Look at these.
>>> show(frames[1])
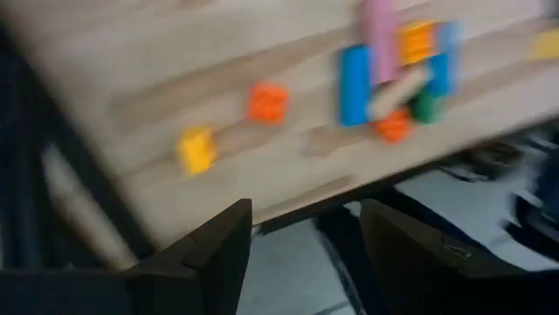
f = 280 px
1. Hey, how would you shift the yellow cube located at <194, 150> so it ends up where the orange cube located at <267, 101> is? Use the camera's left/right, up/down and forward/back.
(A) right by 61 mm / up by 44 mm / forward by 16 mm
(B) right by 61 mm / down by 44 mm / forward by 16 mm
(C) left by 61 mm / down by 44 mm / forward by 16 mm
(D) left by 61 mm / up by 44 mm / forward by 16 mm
(A)
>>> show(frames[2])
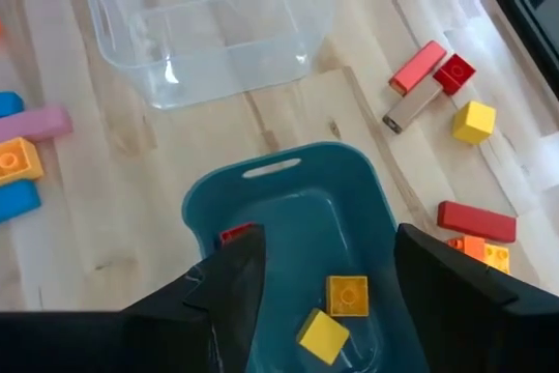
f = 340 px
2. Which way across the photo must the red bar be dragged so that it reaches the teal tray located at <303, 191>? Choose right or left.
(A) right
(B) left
(B)
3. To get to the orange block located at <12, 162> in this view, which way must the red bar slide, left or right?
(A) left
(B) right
(A)
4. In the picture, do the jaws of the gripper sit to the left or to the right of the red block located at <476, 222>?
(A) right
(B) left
(B)
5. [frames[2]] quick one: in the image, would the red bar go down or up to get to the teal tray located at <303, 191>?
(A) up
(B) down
(B)
